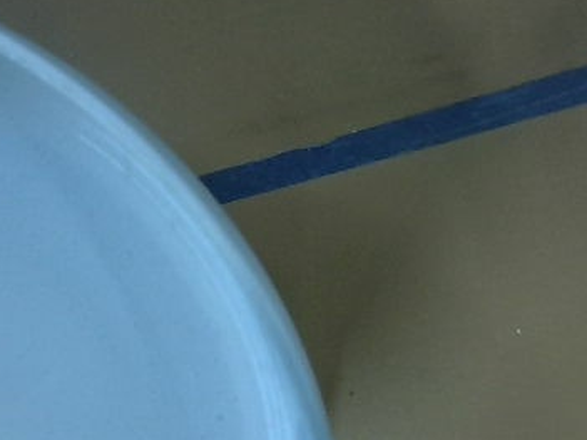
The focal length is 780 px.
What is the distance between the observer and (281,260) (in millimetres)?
230

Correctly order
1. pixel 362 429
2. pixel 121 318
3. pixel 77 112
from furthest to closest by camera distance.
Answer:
pixel 362 429 > pixel 121 318 > pixel 77 112

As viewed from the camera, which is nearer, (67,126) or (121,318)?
(67,126)

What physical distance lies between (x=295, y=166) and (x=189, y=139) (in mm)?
31

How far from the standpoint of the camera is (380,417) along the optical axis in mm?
240

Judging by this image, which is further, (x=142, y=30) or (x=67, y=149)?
(x=142, y=30)

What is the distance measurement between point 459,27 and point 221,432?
0.12 m

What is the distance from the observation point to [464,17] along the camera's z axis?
0.693ft

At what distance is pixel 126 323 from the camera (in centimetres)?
20.8

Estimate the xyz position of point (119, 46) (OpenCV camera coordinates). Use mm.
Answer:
(-49, -49, 219)

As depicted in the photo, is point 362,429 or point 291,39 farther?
point 362,429

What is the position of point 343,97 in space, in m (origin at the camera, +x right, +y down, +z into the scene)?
(0.014, -0.034, 0.218)

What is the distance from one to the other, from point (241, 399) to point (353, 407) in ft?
0.21

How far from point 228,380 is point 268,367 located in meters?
0.01

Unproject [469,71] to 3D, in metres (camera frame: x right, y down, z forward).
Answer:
(0.048, -0.041, 0.214)

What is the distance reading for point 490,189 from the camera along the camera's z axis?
0.22 meters

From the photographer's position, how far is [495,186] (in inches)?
8.69

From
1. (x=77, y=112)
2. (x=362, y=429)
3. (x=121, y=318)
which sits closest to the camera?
(x=77, y=112)

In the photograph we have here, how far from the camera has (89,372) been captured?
0.21m

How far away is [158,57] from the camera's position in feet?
0.72

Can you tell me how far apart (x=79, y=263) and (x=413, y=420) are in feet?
0.37

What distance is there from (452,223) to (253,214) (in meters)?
0.06

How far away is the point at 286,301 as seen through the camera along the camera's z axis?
233 millimetres
